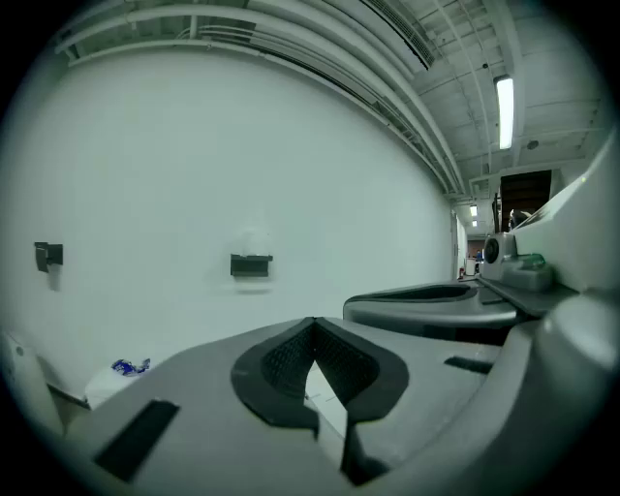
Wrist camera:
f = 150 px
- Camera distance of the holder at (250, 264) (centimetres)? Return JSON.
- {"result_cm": 63.4}
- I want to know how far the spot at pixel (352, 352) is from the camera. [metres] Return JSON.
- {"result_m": 0.066}
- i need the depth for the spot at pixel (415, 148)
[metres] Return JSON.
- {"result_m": 1.416}
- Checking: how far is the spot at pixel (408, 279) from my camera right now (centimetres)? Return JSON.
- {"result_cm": 141.2}
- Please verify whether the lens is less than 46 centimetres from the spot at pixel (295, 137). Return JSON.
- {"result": false}
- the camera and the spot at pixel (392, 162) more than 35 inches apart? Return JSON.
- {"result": true}
